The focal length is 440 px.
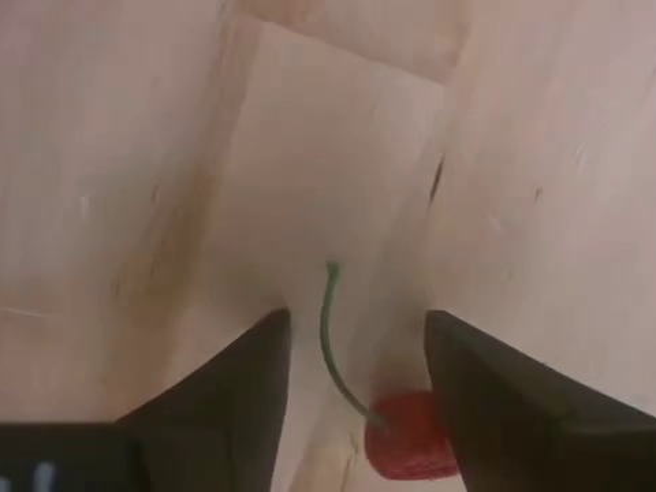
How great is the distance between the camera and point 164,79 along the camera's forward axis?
89 millimetres

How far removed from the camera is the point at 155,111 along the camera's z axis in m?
0.09

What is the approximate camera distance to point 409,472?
0.343 feet

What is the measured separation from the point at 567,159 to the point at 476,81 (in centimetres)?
2.8

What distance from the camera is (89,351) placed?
10.8cm

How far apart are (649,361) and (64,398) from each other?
15.5 cm

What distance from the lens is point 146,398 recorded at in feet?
0.37

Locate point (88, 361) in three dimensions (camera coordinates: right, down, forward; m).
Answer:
(-0.060, 0.029, 0.109)

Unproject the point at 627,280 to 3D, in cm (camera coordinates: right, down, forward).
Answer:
(7.6, 0.9, 11.2)

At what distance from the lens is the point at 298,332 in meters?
0.11

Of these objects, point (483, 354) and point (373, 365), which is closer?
point (483, 354)

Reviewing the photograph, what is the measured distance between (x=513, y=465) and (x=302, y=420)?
0.207 feet

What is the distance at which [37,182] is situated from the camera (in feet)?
0.31

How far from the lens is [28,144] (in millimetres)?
91

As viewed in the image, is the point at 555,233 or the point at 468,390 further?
the point at 555,233

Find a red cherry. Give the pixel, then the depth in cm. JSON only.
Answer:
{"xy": [409, 436], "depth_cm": 10.4}

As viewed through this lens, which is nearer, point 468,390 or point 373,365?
point 468,390

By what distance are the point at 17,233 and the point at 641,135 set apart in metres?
0.14
